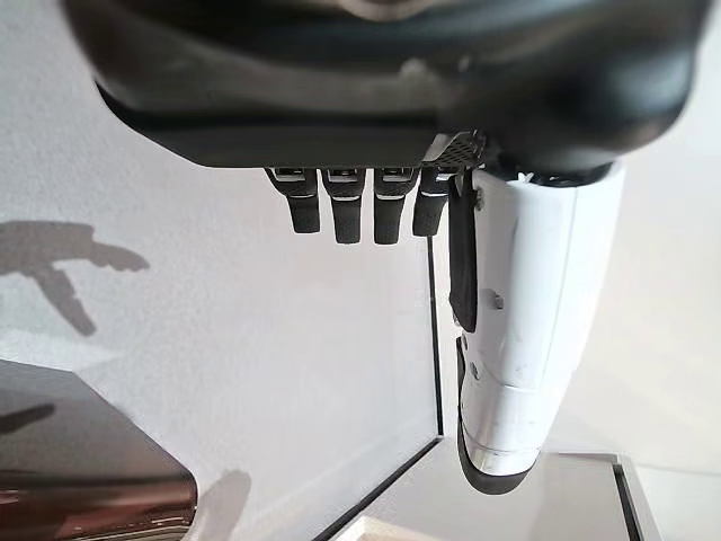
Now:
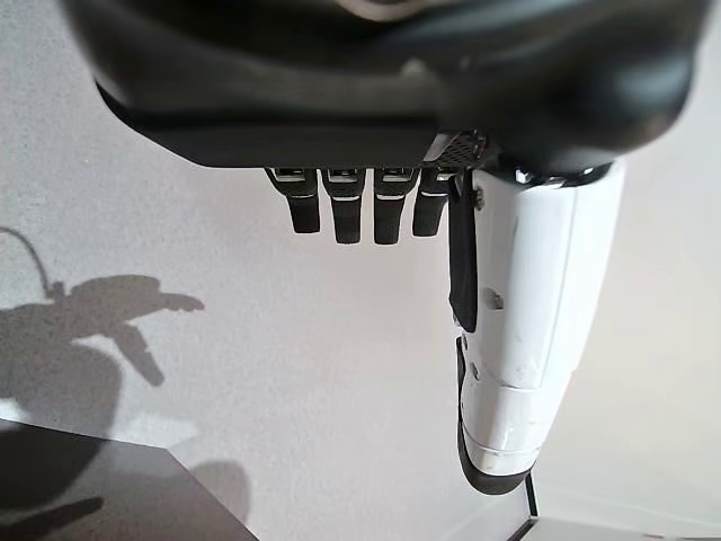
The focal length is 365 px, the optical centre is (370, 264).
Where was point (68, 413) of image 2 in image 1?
out of view
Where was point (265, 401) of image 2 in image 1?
[185, 330]
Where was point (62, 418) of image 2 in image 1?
out of view
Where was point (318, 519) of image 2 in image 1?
[238, 437]
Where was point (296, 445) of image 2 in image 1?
[218, 372]
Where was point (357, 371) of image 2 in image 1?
[285, 305]
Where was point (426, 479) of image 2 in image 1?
[346, 404]
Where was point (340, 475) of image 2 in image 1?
[263, 399]
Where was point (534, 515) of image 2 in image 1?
[440, 435]
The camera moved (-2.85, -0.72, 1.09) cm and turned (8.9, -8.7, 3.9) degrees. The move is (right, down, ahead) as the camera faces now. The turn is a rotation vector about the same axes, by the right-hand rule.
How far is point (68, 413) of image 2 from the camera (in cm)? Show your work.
Same point in image 1: out of view, so can't triangulate
Depth by eye ≈ 44.4 cm
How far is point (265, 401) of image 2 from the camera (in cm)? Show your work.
Same point in image 1: (185, 330)
Lens distortion: small
With the camera's turn undone = (185, 330) rotated by (-8.9, 8.7, -3.9) degrees = (251, 395)
Disparity in x = 251 - 265 = -14 px
Pixels from centre = 251 - 370 = -119 px
Depth = (focal length · move right - pixels from centre · move ahead) / disparity = (365 · (-2.85) - (-119) · 1.09) / (-14) = (-1040.25 - (-129.71)) / (-14) = -910.54 / (-14) = 65.0 cm
